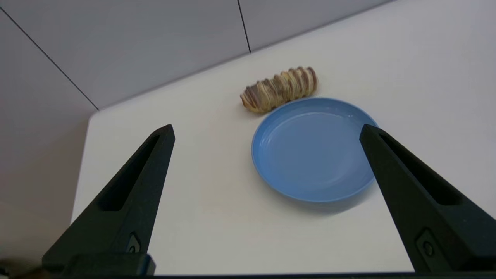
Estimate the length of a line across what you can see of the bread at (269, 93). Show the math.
Real size: about 15.1 cm
Edges: (242, 104), (316, 75)
Size in pixels = sqrt((316 - 242)^2 + (104 - 75)^2) = 79 px
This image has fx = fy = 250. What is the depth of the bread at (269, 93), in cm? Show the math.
Depth = focal length * real size / size in pixels = 250 * 15.1 / 79 = 47.8 cm
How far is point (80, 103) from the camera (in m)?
0.580
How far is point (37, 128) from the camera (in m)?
0.587
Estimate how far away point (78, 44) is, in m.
0.498
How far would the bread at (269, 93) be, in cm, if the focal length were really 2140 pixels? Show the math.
Depth = focal length * real size / size in pixels = 2140 * 15.1 / 79 = 409.0 cm
